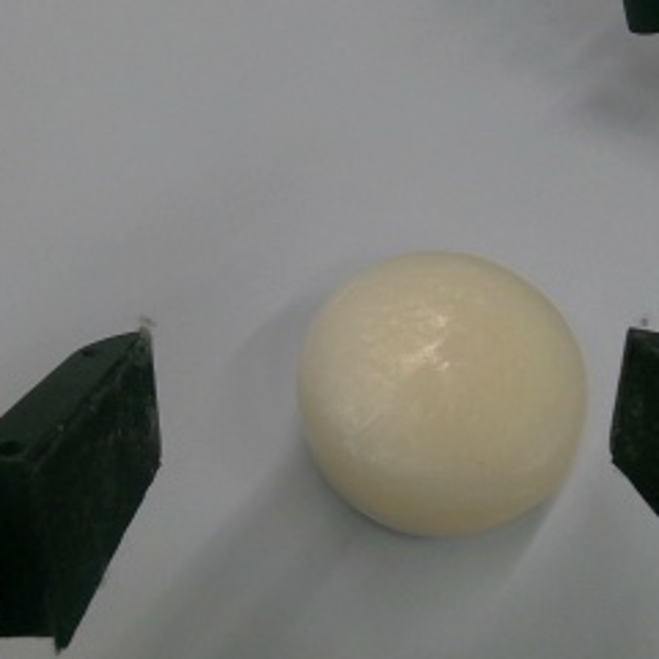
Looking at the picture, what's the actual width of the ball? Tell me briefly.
The span of the ball from edge to edge is 2.6 inches.
